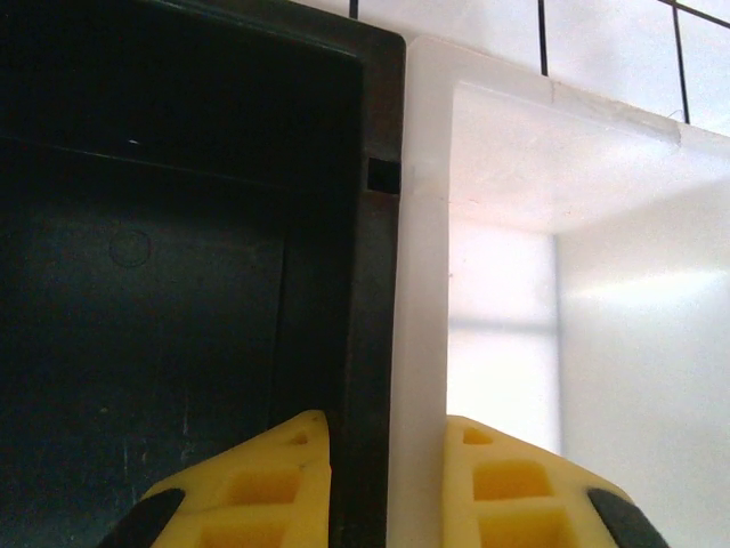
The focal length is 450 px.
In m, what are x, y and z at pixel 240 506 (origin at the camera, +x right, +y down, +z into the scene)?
(-0.016, 0.031, 0.060)

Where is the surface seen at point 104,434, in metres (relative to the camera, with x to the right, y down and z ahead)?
(-0.074, 0.045, 0.128)

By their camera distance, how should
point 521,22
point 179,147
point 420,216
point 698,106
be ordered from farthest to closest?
1. point 698,106
2. point 521,22
3. point 179,147
4. point 420,216

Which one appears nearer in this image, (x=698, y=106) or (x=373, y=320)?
(x=373, y=320)

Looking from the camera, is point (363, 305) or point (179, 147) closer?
point (363, 305)

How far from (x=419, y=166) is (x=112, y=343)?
0.103m

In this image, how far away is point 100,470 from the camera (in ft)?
0.415

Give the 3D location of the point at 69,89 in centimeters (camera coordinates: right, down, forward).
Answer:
(-7.3, -4.7, 11.1)

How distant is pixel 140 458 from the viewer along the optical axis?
0.427 ft

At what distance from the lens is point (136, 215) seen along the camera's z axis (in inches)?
5.53

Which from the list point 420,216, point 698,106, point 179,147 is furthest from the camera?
point 698,106

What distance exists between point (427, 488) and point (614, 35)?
0.881 feet

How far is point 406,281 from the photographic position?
0.087m

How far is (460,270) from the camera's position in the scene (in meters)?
0.185

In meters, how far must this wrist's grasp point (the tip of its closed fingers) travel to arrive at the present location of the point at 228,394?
0.064

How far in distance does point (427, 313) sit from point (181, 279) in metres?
0.088

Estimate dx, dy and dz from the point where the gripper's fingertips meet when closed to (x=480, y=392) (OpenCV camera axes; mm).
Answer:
(45, 11, 85)

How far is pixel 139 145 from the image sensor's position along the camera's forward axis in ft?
0.446

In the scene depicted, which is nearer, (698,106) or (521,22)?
(521,22)

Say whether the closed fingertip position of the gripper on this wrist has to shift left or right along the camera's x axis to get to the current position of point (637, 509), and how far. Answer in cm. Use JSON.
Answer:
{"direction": "right", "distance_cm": 3.5}

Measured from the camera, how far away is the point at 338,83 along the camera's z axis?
3.97 inches

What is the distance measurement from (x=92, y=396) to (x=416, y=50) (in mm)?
127

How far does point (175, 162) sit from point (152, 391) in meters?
0.071

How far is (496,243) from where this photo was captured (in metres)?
0.193

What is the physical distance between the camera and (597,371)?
0.638 feet

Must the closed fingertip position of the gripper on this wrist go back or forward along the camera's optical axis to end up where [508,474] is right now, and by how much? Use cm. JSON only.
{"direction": "back", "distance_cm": 2.6}

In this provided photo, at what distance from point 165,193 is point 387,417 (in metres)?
0.107
